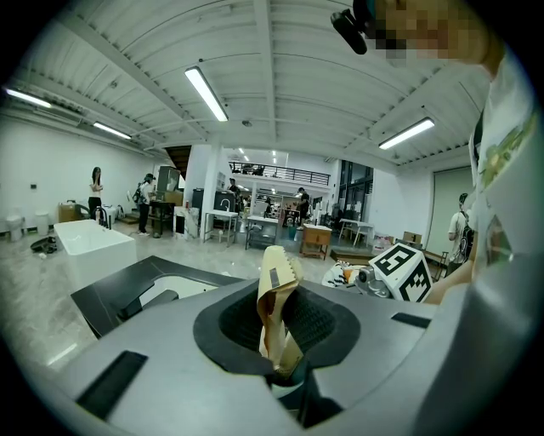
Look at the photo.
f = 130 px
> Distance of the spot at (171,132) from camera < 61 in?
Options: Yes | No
No
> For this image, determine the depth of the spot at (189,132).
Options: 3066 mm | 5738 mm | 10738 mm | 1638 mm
3066 mm
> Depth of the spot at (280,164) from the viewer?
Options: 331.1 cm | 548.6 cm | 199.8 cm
548.6 cm
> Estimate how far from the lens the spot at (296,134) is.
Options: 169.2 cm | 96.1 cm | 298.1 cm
298.1 cm
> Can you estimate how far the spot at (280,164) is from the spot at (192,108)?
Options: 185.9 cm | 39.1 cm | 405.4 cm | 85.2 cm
405.4 cm
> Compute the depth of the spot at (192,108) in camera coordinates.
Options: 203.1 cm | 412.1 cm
203.1 cm
